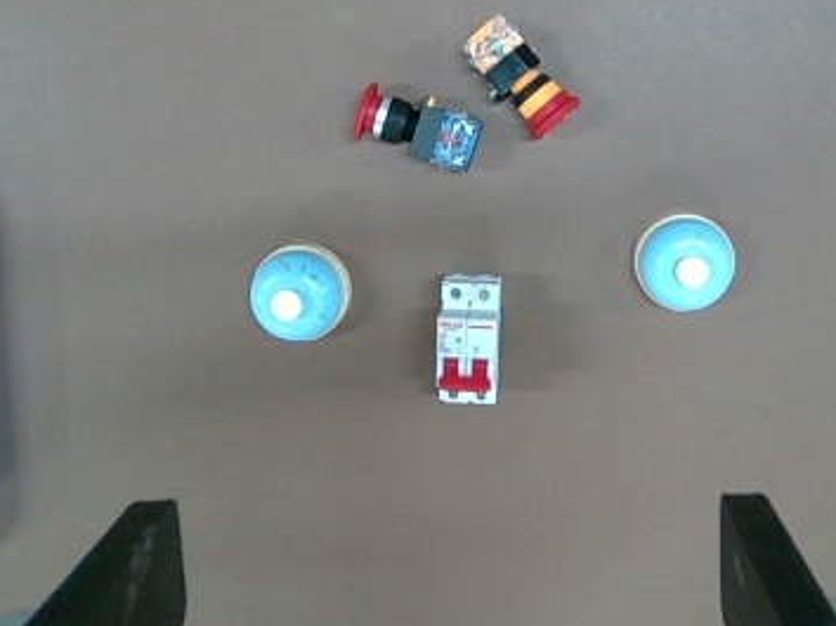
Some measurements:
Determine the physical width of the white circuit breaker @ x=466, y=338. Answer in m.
Somewhere near 0.038 m.
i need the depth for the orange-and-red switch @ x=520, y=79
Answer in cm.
It's about 57.2 cm away.
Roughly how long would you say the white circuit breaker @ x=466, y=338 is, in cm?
That's around 7.7 cm.
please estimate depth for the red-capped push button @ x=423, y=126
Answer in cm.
Somewhere near 57.1 cm.
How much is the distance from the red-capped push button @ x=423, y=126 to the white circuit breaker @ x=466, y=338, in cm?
Around 13.3 cm, point to point.
